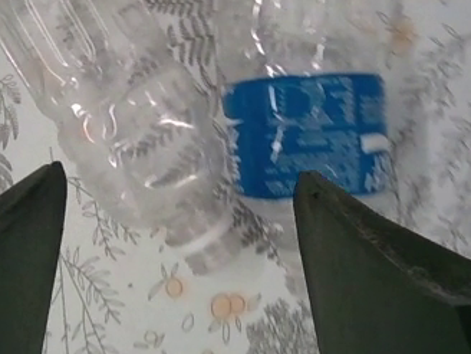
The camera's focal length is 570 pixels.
<question>tool tip to the blue-label bottle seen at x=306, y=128, distance please
Use mm. Format: JSON</question>
<answer>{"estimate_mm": 77}</answer>
